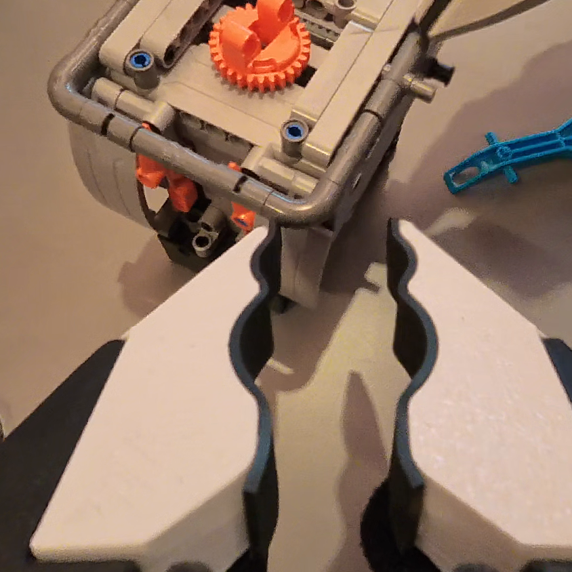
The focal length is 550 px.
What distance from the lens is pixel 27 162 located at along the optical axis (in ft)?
0.88

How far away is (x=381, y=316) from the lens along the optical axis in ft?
0.78

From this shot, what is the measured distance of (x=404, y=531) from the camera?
0.247ft

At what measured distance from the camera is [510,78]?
279mm

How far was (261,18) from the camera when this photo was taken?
0.513 feet

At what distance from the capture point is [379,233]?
0.824ft

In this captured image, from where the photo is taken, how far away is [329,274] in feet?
0.80
